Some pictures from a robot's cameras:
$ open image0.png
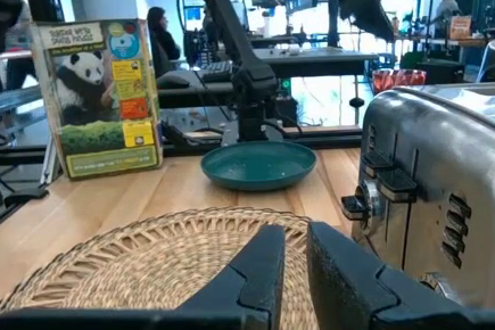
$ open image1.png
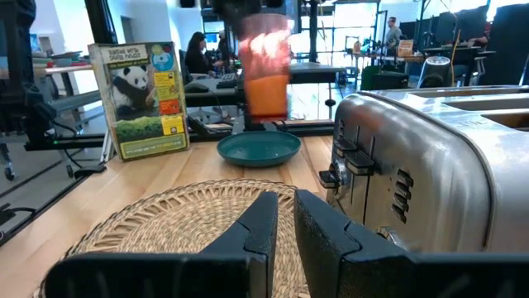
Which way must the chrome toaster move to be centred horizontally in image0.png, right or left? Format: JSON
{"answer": "left"}

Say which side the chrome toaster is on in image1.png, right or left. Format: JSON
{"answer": "right"}

